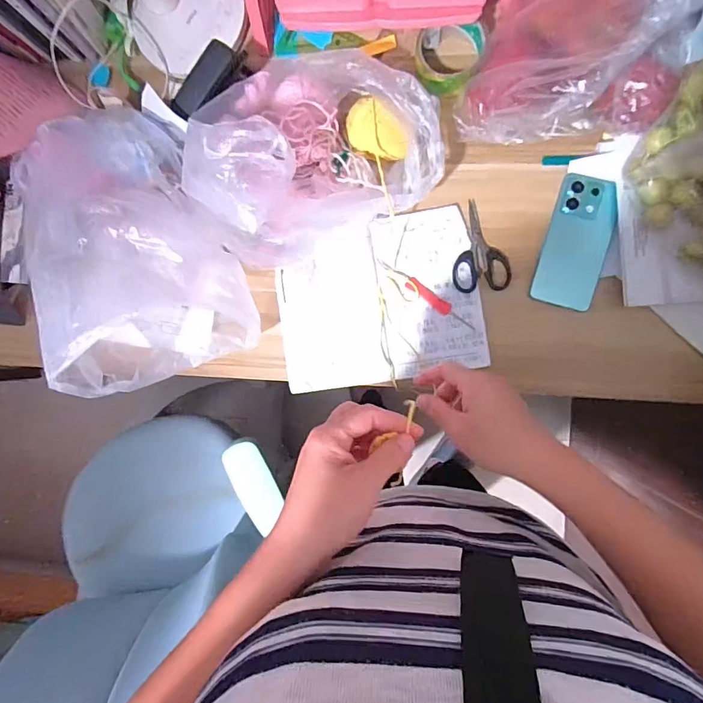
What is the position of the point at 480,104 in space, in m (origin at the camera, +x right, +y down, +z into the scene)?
(0.150, -0.285, 0.515)

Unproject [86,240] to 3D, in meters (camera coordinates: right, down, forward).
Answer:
(-0.251, -0.105, 0.422)

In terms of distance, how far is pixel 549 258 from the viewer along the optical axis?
562mm

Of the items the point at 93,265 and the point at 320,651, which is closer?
the point at 320,651

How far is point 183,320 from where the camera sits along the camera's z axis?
1.980 feet

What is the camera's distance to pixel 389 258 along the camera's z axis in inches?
22.69

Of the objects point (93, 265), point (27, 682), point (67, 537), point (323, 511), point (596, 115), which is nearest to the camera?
point (323, 511)

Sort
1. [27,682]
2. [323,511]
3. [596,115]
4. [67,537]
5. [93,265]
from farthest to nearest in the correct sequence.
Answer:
1. [67,537]
2. [27,682]
3. [596,115]
4. [93,265]
5. [323,511]

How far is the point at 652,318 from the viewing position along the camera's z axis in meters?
0.538

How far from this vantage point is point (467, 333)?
0.564 m

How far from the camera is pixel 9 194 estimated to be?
0.594 m

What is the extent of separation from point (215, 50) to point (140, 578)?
0.960 m

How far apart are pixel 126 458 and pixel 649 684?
91.9 cm

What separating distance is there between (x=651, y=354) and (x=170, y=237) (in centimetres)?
57.0

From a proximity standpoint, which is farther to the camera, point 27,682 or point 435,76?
point 27,682

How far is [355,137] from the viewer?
1.736ft

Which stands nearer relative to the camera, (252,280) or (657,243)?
(657,243)

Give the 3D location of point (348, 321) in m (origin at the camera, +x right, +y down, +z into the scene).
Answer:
(-0.004, -0.040, 0.589)

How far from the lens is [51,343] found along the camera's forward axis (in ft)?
1.351

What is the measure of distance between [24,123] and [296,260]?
0.400m

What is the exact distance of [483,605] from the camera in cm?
23.5

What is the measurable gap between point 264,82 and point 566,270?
1.435 ft

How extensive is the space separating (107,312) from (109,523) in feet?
2.143
